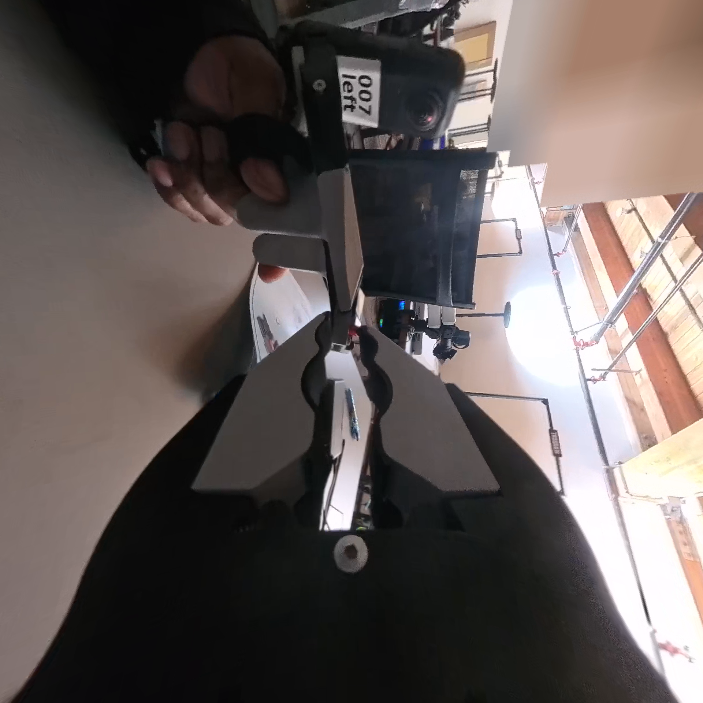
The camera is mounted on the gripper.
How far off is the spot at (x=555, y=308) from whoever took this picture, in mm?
About 4569 millimeters from the camera.
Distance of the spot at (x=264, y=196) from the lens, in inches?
Roughly 5.5 inches from the viewpoint.
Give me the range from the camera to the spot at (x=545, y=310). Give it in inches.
The depth is 181.1 inches.
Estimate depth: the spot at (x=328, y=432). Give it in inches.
18.1 inches from the camera.
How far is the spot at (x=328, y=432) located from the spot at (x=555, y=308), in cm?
roughly 526.2 centimeters
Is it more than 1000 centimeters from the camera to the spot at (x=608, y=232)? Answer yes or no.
no
